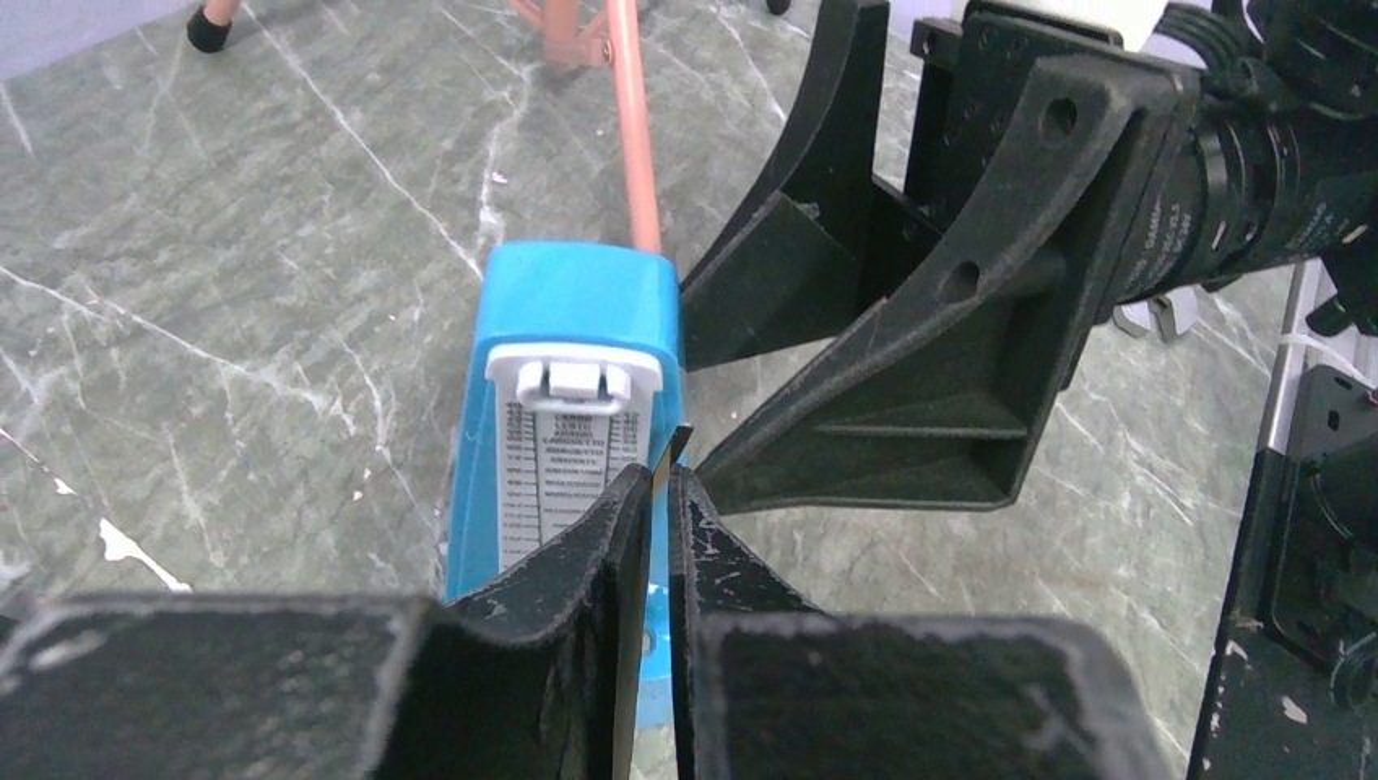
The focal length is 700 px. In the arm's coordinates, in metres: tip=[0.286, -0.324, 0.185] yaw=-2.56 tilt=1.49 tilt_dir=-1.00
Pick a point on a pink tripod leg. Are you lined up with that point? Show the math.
Pink tripod leg: at (624, 39)
Going straight down, the gripper lands at: (614, 667)
Gap right in the picture ≈ -0.019 m
Gap up in the picture ≈ 0.218 m
Picture right, in the arm's axes = (cos(yaw), sin(yaw)) = (cos(-2.56), sin(-2.56)) = (-0.836, -0.549)
Picture up, in the arm's axes = (-sin(yaw), cos(yaw)) = (0.549, -0.836)
Move = gap right × picture right + gap up × picture up = -0.019 × (-0.836, -0.549) + 0.218 × (0.549, -0.836) = (0.136, -0.172) m
Goal = tip + move = (0.286, -0.324) + (0.136, -0.172) = (0.422, -0.496) m
Length of the move = √(0.136² + (-0.172)²) = 0.219 m
Lined up (within 0.02 m)? 0.219 ≥ 0.02, so no
